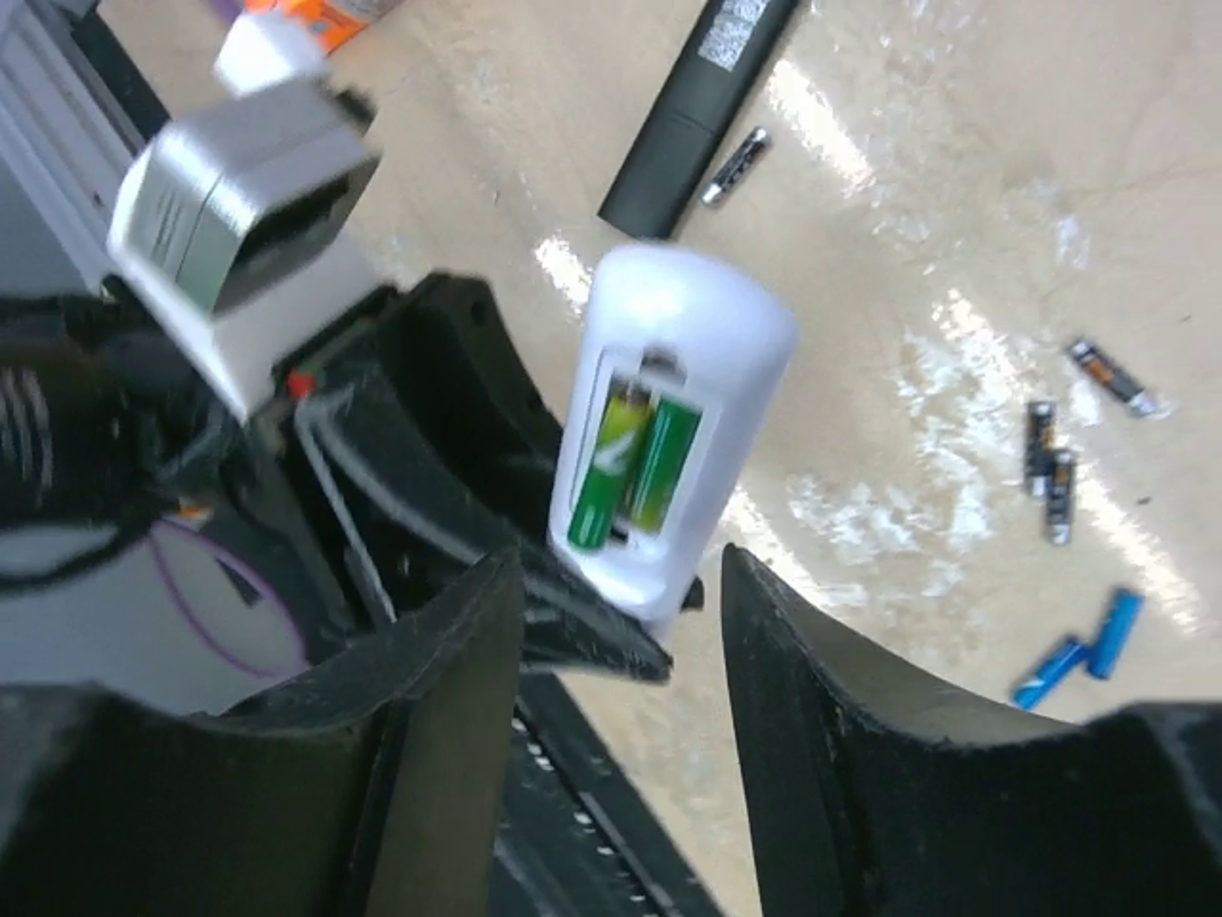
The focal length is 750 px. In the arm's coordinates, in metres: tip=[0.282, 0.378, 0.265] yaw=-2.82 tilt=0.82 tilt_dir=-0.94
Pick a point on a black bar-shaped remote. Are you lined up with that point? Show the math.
Black bar-shaped remote: at (736, 33)
Where the gripper would land if it went straight down: (666, 529)
Offset right in the image ≈ -0.019 m, after correcting for the viewing angle (in raw pixels, the point is right of the landing spot)
Offset up in the image ≈ 0.199 m
Image right, in the arm's axes = (cos(yaw), sin(yaw)) = (cos(-2.82), sin(-2.82)) = (-0.949, -0.316)
Image up, in the arm's axes = (-sin(yaw), cos(yaw)) = (0.316, -0.949)
Move = offset right × image right + offset up × image up = -0.019 × (-0.949, -0.316) + 0.199 × (0.316, -0.949) = (0.081, -0.183) m
New position = tip + move = (0.282, 0.378) + (0.081, -0.183) = (0.363, 0.195) m
Length of the move = √(0.081² + (-0.183)²) = 0.200 m
Lined up (within 0.02 m)? 0.200 ≥ 0.02, so no
